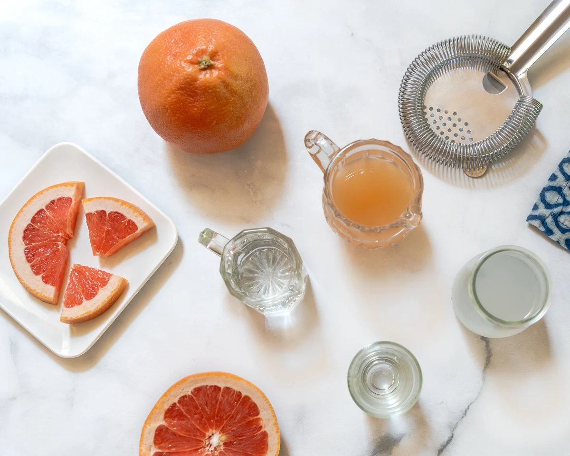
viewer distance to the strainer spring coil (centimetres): 51.4
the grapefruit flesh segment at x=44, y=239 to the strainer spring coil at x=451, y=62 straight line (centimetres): 31.6
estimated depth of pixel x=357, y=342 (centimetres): 50.8
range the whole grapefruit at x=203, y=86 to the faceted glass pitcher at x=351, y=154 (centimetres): 10.7
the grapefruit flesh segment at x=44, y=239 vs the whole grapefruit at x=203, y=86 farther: grapefruit flesh segment
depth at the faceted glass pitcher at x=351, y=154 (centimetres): 48.1
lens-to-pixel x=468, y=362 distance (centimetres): 50.2
